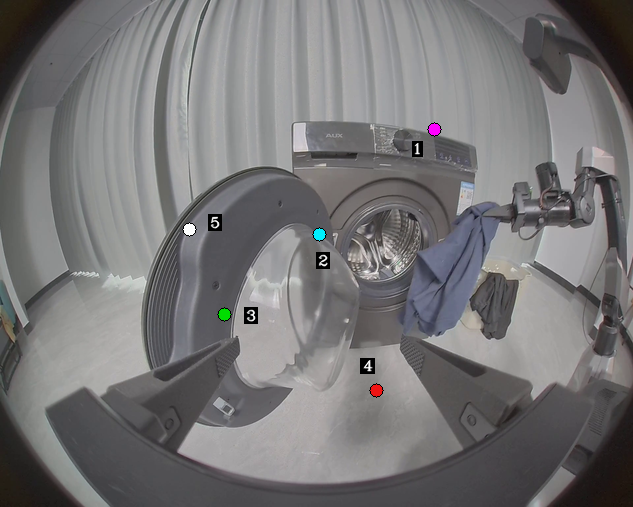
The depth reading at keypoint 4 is fifty-one centimetres.
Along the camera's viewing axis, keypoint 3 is fifteen centimetres out.
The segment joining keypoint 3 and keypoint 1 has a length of one hundred thirty-four centimetres.
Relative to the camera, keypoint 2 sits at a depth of thirty-five centimetres.
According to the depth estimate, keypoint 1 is seventy-nine centimetres from the camera.
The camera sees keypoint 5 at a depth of thirteen centimetres.
